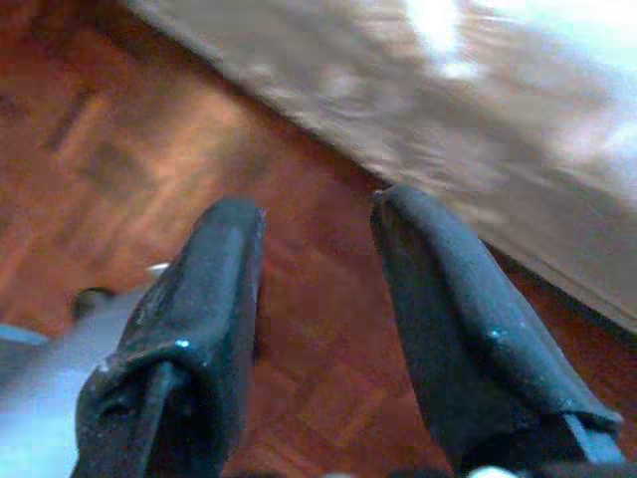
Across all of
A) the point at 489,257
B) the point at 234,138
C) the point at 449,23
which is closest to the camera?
the point at 489,257

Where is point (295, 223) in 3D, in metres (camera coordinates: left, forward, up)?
(0.043, 0.662, 0.020)

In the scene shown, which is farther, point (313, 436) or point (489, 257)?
point (313, 436)

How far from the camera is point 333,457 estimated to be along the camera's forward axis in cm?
72.4

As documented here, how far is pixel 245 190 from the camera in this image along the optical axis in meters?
0.659

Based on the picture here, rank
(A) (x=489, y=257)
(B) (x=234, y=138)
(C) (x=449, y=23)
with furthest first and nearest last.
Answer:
(B) (x=234, y=138)
(C) (x=449, y=23)
(A) (x=489, y=257)

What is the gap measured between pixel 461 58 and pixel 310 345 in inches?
21.15

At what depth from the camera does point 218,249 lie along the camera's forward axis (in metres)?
0.067

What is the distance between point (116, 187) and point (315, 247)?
346 mm

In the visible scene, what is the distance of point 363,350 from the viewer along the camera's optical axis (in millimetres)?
688

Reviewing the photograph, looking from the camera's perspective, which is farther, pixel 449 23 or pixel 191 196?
pixel 191 196

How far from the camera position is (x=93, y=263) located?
2.236 feet

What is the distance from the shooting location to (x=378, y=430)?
710 millimetres

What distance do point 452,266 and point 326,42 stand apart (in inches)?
11.91

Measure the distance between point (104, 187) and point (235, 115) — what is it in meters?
0.255

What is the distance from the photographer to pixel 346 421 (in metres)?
0.710

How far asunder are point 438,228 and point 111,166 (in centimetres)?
70.3

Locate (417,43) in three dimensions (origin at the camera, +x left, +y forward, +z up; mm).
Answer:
(-66, 270, 131)

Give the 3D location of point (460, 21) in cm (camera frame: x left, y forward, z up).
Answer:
(-8.8, 25.1, 13.5)

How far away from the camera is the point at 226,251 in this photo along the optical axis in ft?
0.220

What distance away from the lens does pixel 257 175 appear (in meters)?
0.654

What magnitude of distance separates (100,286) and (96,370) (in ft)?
2.376

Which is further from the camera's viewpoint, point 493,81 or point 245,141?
point 245,141
